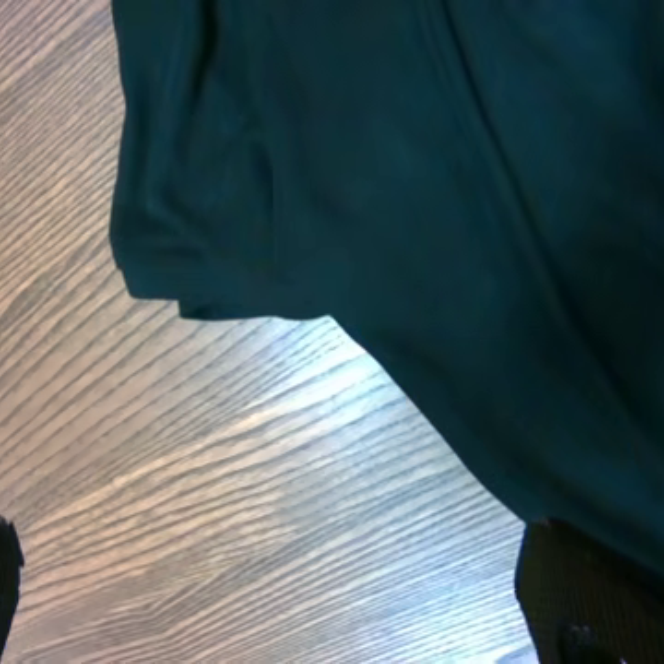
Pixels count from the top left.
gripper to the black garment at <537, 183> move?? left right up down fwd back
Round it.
11 centimetres to the right; 3 centimetres up; 17 centimetres forward

